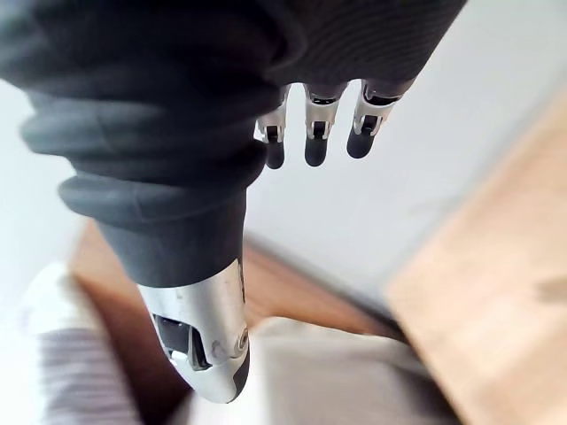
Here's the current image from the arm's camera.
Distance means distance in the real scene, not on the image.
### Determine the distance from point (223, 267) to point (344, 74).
Close to 6.4 cm.

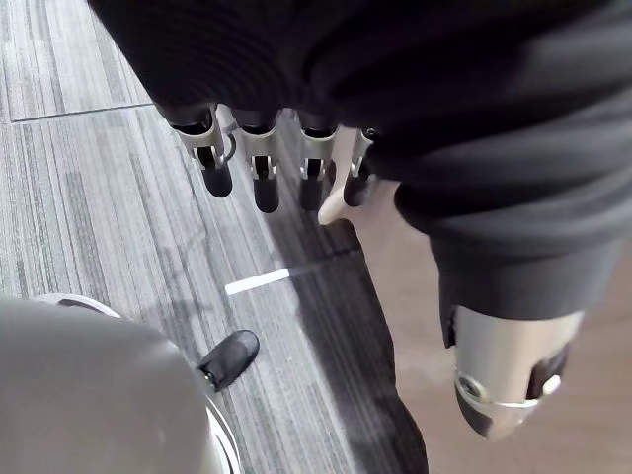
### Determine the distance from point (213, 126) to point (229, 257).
Close to 52.6 cm.

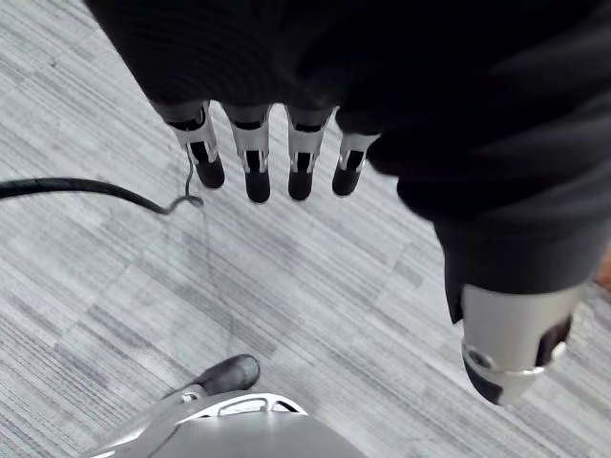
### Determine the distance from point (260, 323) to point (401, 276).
Close to 31.0 cm.

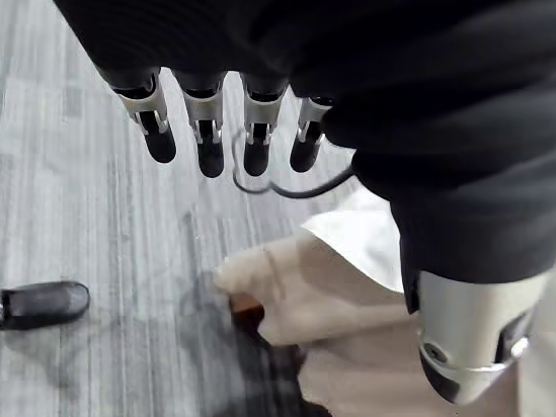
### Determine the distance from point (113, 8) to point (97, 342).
Close to 56.3 cm.

